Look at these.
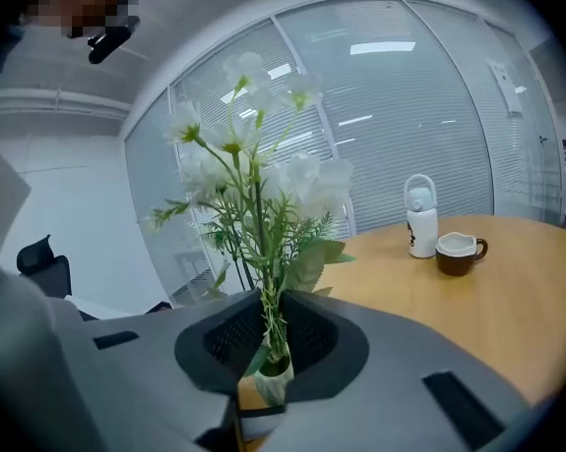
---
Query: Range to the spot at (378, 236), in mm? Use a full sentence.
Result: From where the picture was taken, the spot at (378, 236) is about 560mm away.
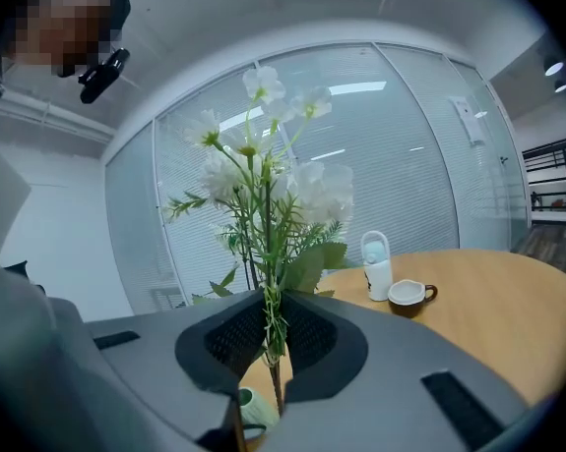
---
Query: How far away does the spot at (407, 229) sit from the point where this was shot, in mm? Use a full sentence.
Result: Seen from the camera, the spot at (407, 229) lies at a depth of 773mm.
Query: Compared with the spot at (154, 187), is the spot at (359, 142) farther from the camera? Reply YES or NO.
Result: NO
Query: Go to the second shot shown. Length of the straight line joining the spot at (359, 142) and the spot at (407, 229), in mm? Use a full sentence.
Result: A straight line from the spot at (359, 142) to the spot at (407, 229) would be 614mm long.
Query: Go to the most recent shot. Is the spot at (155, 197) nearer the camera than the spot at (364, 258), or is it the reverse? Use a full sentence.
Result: For the spot at (155, 197) versus the spot at (364, 258), closer to the camera is the spot at (364, 258).
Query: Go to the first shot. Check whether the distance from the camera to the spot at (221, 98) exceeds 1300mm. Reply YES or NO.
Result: NO
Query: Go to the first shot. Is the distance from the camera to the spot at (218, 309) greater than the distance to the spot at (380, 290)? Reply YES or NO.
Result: NO
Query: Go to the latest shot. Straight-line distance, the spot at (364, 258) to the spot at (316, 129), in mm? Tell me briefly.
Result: Straight-line distance, the spot at (364, 258) to the spot at (316, 129): 792mm.
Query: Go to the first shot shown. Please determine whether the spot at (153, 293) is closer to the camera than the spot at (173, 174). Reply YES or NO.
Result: NO
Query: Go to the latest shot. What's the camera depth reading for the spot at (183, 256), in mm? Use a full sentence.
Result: The estimated depth of the spot at (183, 256) from the camera is 981mm.
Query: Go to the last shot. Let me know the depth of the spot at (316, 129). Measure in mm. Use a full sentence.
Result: Looking through the camera, the spot at (316, 129) is about 802mm away.
